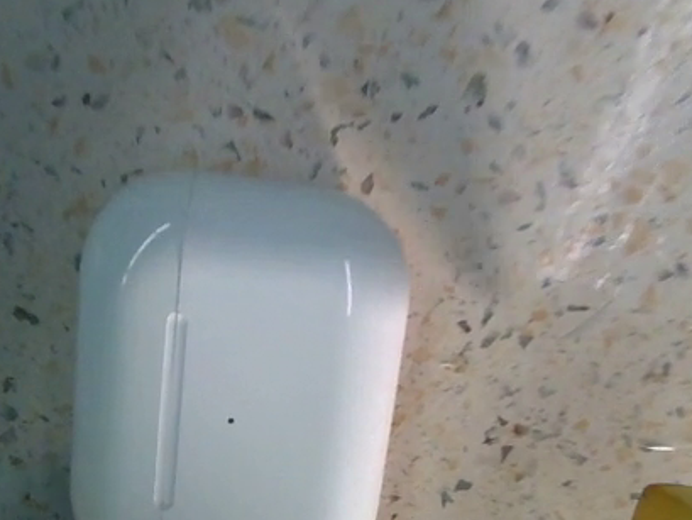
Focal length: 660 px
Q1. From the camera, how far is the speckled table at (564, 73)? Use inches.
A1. 4 inches

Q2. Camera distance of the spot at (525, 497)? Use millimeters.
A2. 110 millimeters

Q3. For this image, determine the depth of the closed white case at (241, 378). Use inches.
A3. 3 inches

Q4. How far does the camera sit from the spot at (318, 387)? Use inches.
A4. 3 inches

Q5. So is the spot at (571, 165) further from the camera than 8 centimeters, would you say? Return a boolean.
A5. true

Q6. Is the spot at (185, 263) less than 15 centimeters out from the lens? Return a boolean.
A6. true

